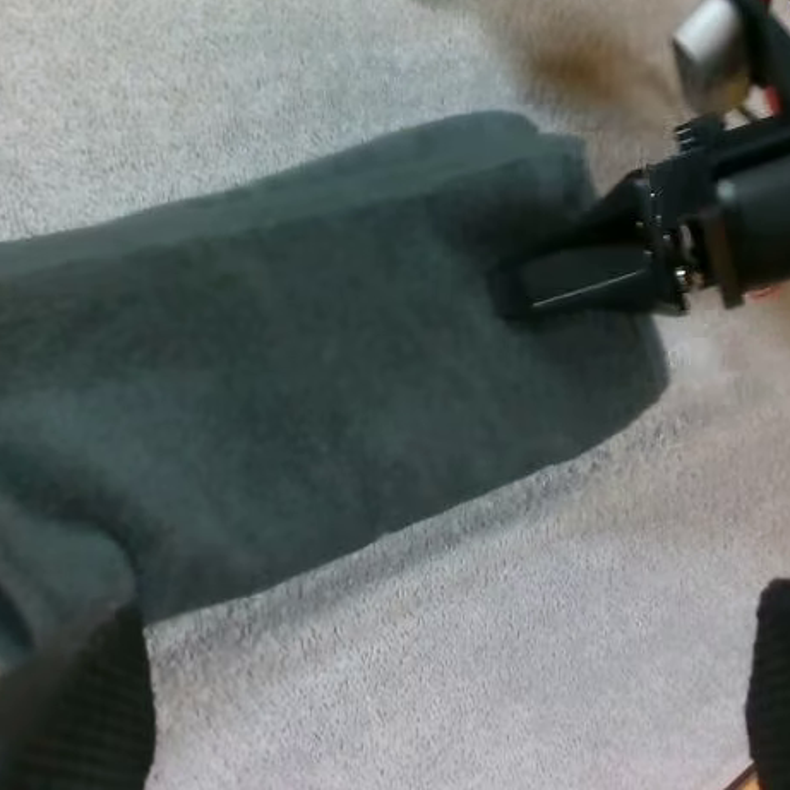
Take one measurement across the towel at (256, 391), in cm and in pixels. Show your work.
Real size ≈ 14.4 cm
Edge pixels: (200, 198), (309, 569)
Size in pixels = √((309 − 200)² + (569 − 198)²) = 387 px
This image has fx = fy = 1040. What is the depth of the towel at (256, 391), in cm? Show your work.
Distance from the camera = focal length × real size ÷ size in pixels = 1040 × 14.4 ÷ 387 = 38.7 cm
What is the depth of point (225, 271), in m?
0.383
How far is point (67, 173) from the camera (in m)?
0.369
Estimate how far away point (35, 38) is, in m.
0.376
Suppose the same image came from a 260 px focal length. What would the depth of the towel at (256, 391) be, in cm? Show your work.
Distance from the camera = focal length × real size ÷ size in pixels = 260 × 14.4 ÷ 387 = 9.7 cm
